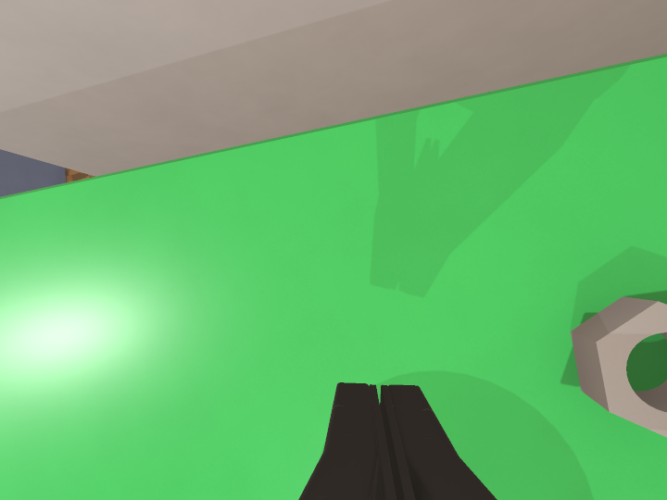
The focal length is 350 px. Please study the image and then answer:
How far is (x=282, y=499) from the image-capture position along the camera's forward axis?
131 millimetres

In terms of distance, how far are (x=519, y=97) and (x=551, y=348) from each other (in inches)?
3.29

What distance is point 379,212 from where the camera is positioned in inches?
5.06

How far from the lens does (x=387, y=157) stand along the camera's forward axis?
5.07 inches

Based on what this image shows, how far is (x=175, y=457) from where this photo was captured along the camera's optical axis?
5.61 inches

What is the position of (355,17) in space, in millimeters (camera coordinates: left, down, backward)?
(-23, -241, -366)

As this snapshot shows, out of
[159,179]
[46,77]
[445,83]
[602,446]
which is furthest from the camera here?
[445,83]

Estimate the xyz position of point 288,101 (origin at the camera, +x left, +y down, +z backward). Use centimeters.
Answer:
(6.6, -21.8, -51.9)

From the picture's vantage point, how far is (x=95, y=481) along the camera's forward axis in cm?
15.1

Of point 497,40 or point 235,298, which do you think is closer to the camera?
point 235,298

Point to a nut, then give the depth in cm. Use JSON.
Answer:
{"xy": [610, 355], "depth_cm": 9.5}

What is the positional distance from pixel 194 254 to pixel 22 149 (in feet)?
2.108

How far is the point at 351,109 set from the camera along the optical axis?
568 mm

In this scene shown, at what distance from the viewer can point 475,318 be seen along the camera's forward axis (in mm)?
119

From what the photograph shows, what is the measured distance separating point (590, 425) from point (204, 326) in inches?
5.43

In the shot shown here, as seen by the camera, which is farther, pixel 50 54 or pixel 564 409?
pixel 50 54

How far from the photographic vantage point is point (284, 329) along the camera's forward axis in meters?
0.135

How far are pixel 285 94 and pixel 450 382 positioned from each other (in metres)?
0.476
